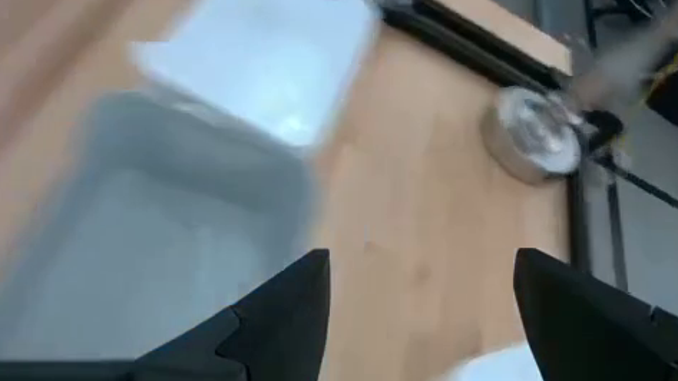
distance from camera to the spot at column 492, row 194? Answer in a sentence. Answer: From the lens, the spot at column 492, row 194 is about 49.5 cm away.
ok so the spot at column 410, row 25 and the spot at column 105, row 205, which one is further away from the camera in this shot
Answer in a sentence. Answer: When the spot at column 410, row 25 and the spot at column 105, row 205 are compared by camera distance, the farther is the spot at column 410, row 25.
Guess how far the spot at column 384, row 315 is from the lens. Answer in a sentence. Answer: The z-distance from the camera to the spot at column 384, row 315 is 38.8 cm.
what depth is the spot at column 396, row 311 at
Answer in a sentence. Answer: The camera is separated from the spot at column 396, row 311 by 39.3 cm.
